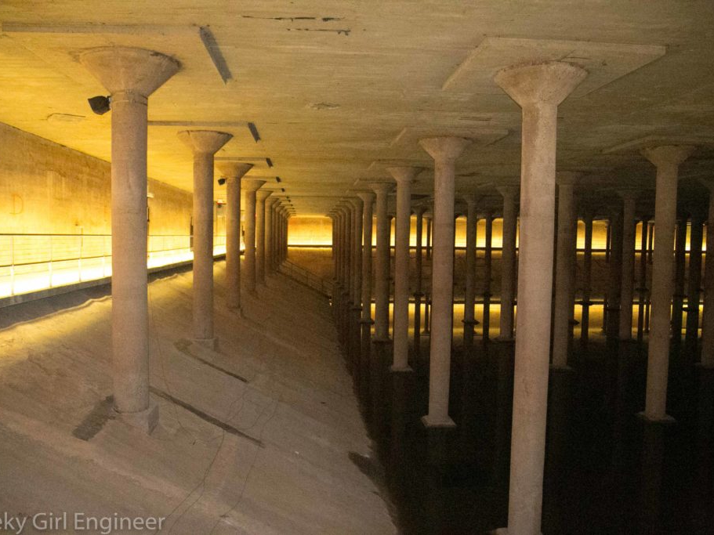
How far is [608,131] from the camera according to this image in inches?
466

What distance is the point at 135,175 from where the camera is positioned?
7.34m

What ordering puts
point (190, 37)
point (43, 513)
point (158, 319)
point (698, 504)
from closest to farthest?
point (43, 513) → point (190, 37) → point (698, 504) → point (158, 319)

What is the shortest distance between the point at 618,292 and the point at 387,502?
26.9 m

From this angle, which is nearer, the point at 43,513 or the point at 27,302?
the point at 43,513

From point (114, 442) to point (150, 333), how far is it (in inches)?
222

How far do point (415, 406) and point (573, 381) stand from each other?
5.85m

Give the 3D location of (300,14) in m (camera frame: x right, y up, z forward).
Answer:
(-0.58, 2.61, 5.80)

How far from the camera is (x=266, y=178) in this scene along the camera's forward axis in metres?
22.0

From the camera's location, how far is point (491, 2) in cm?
547

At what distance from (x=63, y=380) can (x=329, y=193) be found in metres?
20.7

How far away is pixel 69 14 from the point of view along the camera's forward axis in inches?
234

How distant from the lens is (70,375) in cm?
800

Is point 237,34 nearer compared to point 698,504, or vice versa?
point 237,34

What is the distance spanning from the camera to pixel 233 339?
49.5ft

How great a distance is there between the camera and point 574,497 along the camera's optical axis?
9.21 meters

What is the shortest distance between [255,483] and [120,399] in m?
2.15

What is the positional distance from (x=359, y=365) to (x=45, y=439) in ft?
41.8

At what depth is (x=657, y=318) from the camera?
1298 centimetres

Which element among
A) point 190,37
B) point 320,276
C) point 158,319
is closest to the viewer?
point 190,37

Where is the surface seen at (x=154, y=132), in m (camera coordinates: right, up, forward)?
(-4.69, 3.11, 12.89)

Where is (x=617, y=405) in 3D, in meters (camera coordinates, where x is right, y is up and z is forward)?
(6.57, -3.49, 14.43)

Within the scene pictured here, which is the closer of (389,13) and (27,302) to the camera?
(389,13)
